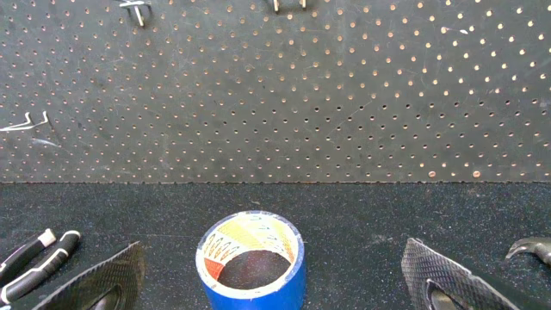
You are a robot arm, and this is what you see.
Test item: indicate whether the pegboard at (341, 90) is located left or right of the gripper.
right

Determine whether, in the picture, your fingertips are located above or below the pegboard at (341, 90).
below

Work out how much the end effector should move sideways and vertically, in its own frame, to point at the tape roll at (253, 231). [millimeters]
left by 23 millimeters, down by 120 millimeters

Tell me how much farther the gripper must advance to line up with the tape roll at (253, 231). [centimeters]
around 13.5 centimeters

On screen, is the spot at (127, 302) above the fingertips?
no

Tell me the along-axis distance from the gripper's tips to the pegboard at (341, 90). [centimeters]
around 25.2 centimeters

